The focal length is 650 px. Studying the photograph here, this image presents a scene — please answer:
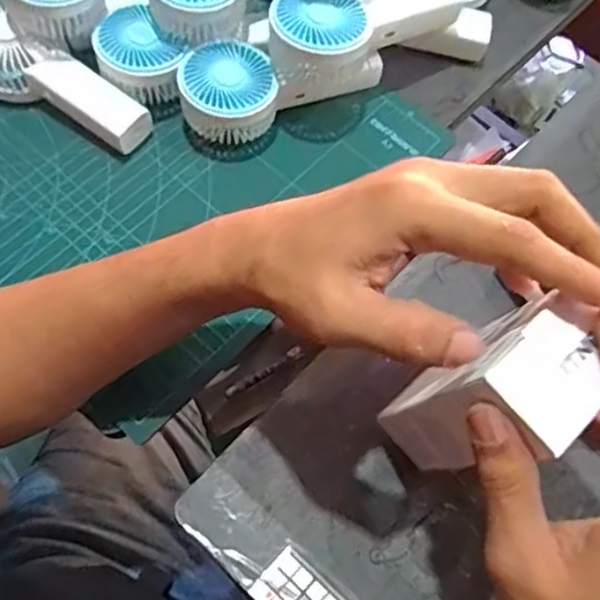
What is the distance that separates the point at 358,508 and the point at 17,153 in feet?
1.065

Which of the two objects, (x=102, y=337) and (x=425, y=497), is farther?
(x=425, y=497)

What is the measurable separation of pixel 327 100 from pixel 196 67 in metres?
0.094

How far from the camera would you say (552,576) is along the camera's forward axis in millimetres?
242

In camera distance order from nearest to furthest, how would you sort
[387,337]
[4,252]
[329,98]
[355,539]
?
[387,337] → [355,539] → [4,252] → [329,98]

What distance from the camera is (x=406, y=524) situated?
0.355 metres

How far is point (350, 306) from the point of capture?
0.795 ft

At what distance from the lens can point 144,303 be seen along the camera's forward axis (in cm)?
30.4

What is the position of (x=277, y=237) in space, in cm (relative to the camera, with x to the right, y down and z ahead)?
(-0.9, -2.6, 27.8)

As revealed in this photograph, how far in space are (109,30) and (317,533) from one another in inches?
13.95

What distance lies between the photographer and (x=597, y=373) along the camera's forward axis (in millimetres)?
243

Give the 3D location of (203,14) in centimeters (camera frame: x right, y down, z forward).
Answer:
(-6.0, -18.0, 42.5)

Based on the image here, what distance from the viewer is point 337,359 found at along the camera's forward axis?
389mm

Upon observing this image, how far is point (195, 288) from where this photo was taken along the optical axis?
11.67 inches

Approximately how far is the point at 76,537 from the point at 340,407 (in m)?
0.305

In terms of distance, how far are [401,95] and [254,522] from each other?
312mm

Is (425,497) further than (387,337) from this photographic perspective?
Yes

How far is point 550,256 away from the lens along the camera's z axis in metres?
0.238

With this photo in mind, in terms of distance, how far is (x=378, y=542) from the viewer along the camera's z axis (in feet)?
1.154

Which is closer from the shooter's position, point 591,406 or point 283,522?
point 591,406

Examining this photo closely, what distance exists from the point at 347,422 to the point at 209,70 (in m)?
0.247

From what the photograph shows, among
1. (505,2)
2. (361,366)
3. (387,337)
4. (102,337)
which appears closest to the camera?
(387,337)

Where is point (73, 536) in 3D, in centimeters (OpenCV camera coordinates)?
(-19.0, 20.0, 54.9)
